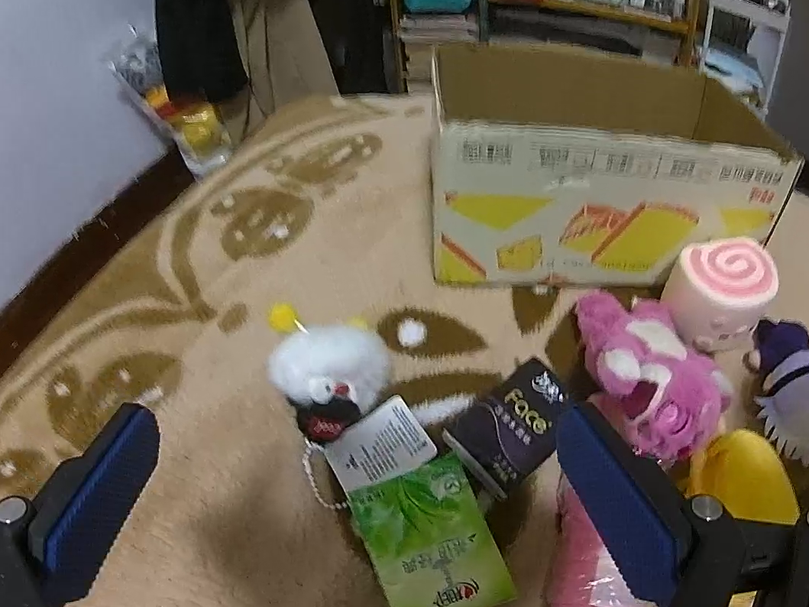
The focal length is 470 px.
ok so the green tissue pack located at (431, 546) and the white fluffy plush located at (316, 360), which one is further away from the camera in this shot
Answer: white fluffy plush
Roughly how long would you say the white fluffy plush located at (316, 360) is? In cm, please.
Answer: 6
Can I get the width of the white fluffy plush located at (316, 360)? In cm, please.
Answer: 4
How far from the camera would you say the pink plastic pack located at (587, 602) is? In cm, please.
Answer: 15
How far back from the lens is the cardboard box located at (575, 163)? In cm, please.
Answer: 22
